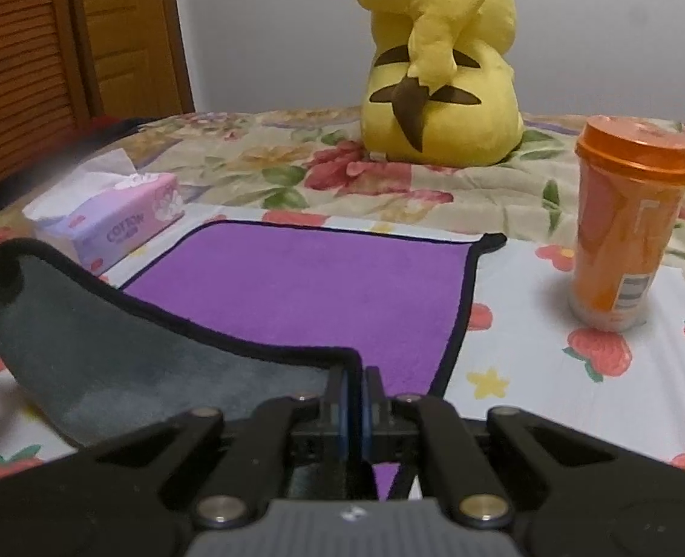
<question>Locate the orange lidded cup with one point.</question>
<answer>(626,226)</answer>
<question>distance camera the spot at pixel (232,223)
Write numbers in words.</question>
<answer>Forty-six centimetres</answer>
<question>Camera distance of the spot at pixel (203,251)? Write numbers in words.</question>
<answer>Forty-one centimetres</answer>
